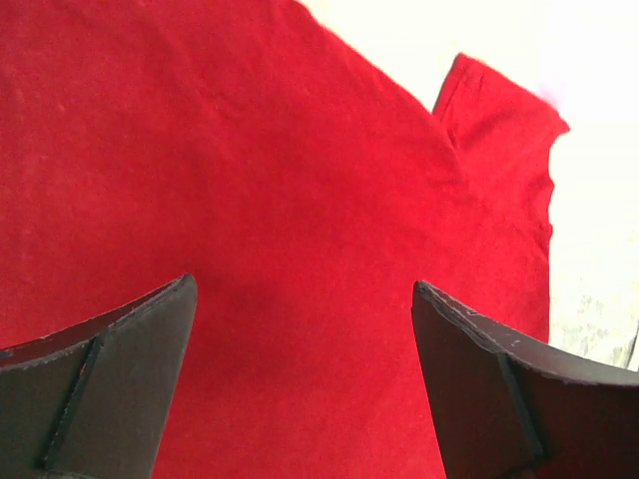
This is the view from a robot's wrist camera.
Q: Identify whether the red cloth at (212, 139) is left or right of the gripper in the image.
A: Left.
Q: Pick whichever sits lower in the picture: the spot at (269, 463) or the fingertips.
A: The spot at (269, 463).
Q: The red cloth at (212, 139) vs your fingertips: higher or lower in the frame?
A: Higher.
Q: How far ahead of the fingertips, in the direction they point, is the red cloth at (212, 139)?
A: ~0.160 metres.
